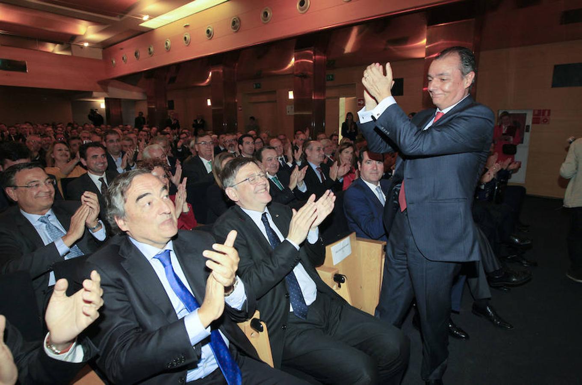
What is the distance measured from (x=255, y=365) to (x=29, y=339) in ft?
3.41

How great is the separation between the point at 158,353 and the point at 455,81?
1.73 meters

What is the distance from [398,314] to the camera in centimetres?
197

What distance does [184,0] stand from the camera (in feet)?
29.1

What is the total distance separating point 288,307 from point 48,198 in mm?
1777

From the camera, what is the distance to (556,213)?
583cm

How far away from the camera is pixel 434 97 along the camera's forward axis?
1688 millimetres

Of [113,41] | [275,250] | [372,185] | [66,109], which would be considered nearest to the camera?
[275,250]

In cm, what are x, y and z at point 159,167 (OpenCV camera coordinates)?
(-126, -24, 311)

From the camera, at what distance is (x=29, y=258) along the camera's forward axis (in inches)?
70.5

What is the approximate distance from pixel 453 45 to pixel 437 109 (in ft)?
14.2

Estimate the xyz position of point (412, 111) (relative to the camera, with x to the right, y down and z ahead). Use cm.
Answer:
(344, -231, 916)

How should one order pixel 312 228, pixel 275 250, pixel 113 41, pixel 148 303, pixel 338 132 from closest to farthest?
pixel 148 303 < pixel 275 250 < pixel 312 228 < pixel 338 132 < pixel 113 41

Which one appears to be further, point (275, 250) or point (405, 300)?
point (405, 300)

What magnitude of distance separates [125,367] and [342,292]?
1.33 m

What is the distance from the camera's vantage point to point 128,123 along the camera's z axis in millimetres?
18844

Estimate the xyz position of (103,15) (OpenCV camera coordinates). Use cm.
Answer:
(-588, -556, 1012)

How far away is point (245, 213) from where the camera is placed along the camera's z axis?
6.05ft

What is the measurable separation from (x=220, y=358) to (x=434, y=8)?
583cm

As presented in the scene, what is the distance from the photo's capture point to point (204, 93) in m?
15.9

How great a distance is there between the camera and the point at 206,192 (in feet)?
11.6

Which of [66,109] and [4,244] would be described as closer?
[4,244]

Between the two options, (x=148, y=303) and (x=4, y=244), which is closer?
(x=148, y=303)
